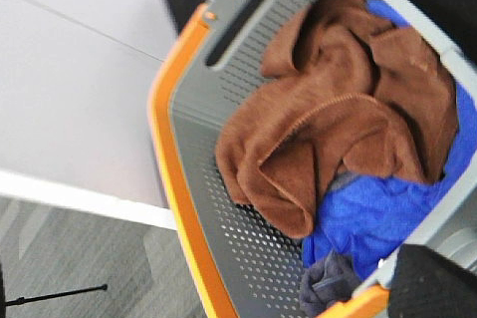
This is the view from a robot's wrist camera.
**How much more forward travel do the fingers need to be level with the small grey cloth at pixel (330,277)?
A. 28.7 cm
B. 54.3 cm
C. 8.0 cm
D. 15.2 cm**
A

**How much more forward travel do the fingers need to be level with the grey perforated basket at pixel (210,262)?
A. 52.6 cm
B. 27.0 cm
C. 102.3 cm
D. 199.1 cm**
B

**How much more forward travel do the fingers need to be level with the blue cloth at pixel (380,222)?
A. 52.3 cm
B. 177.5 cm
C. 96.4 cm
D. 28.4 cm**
D

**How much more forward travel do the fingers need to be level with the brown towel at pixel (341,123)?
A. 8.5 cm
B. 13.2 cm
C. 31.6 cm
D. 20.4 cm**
C

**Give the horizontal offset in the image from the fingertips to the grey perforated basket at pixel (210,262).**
1.5 cm to the right

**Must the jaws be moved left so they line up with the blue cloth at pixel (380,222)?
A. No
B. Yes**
A

